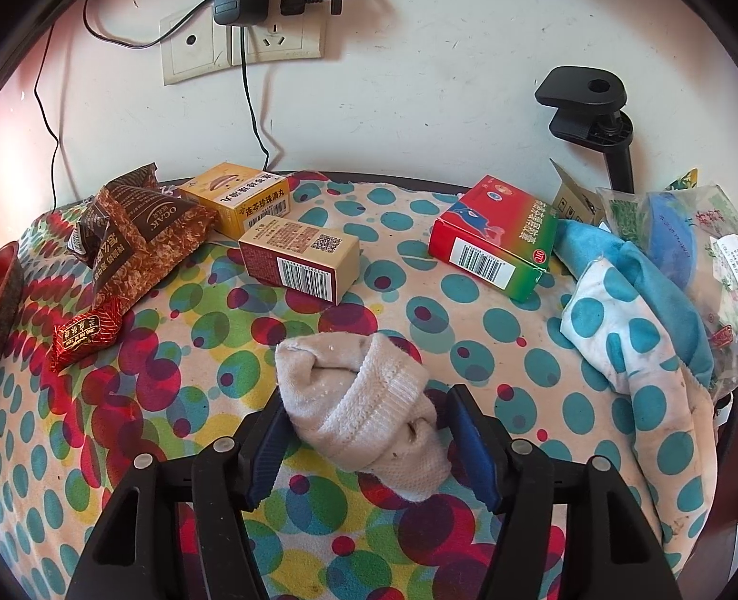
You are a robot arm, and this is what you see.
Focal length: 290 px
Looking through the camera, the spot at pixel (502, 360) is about 14.2 cm away.
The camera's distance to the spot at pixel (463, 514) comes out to 9.1 cm.
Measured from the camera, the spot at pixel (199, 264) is 17.4 cm away.
